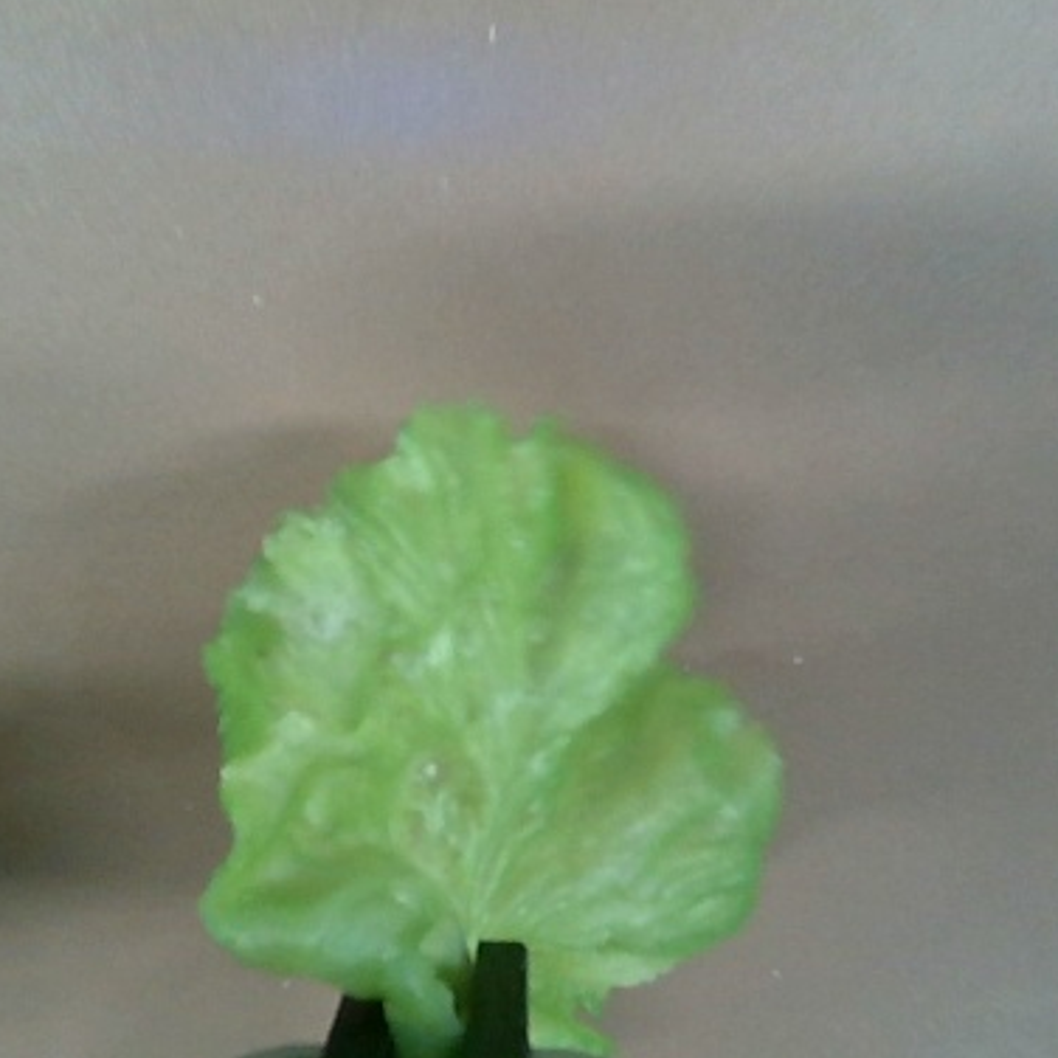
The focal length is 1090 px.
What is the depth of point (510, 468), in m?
0.167
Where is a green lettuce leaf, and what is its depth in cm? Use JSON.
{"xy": [471, 749], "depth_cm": 14.9}
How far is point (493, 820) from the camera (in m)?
0.148
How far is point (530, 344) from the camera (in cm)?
19.3
